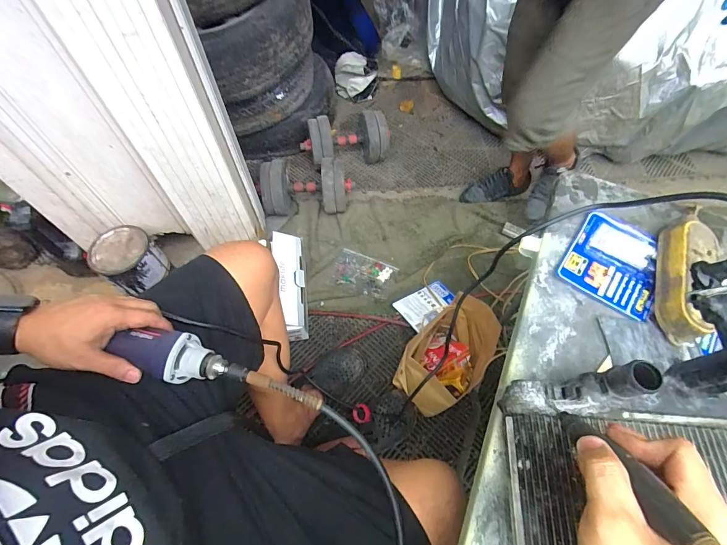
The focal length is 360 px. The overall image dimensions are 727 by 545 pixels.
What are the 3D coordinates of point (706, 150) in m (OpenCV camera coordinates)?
(1.292, -0.460, 1.355)

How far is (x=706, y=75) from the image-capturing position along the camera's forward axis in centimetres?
105.9

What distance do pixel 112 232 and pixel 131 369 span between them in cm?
79.8

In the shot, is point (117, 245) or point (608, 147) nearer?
point (117, 245)

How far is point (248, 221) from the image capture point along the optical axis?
3.454 ft

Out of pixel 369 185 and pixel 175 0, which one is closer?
pixel 175 0

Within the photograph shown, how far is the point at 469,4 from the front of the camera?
3.986ft

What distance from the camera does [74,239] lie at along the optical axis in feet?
3.469

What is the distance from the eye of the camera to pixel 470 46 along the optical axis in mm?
1282

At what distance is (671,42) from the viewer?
3.492 ft

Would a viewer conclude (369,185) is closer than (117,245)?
No

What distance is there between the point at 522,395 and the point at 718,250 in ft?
1.128

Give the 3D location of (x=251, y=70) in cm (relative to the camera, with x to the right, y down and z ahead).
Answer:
(-32.5, -58.7, 104.4)

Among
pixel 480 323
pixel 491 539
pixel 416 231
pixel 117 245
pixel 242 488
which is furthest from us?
pixel 416 231

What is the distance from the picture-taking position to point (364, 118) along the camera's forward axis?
1.376 m

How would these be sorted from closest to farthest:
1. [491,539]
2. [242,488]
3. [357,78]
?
[491,539]
[242,488]
[357,78]

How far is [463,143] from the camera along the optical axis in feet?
4.838

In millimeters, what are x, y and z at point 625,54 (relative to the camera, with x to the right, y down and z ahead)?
(790, -657, 1086)

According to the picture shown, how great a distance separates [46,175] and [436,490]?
1.097 metres

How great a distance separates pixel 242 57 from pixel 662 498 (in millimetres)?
1219

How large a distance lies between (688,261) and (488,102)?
106.1 cm

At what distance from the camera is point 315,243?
1.267 m

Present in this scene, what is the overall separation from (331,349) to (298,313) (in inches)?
5.52
